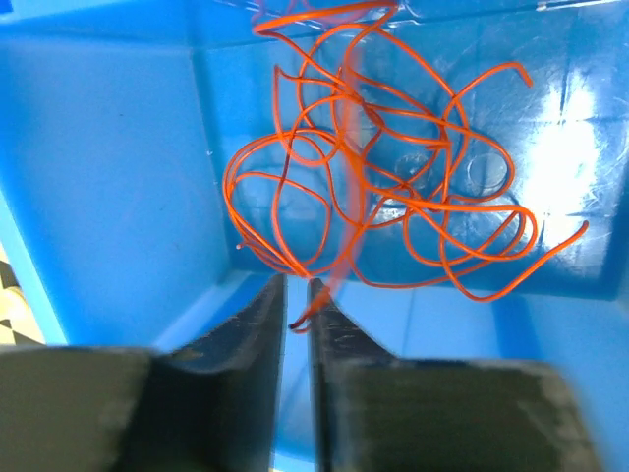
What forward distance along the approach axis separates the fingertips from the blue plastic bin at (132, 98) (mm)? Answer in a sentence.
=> The blue plastic bin lies ahead of the gripper tips, along the gripper axis, by 62 mm.
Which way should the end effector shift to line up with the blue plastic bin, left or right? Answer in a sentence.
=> Relative to my fingers, the blue plastic bin is on my left.
